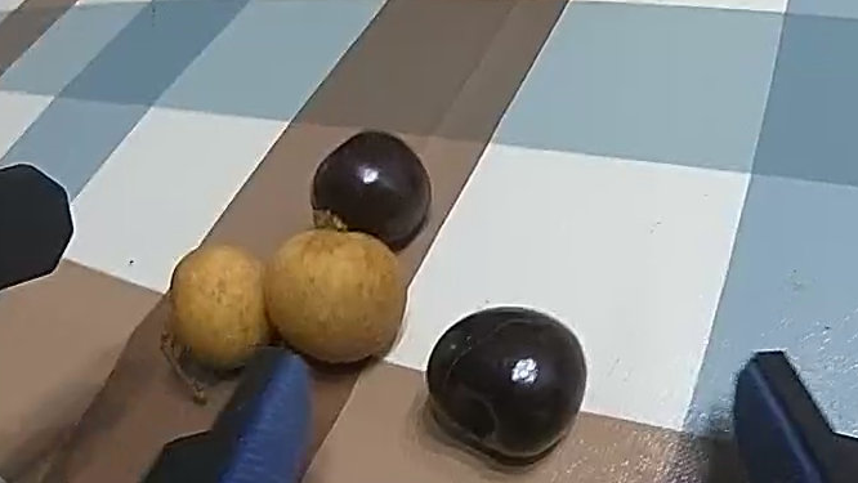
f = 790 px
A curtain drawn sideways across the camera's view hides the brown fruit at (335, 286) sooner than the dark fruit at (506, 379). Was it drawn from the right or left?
left

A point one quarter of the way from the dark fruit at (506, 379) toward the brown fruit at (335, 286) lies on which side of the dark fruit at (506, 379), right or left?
left

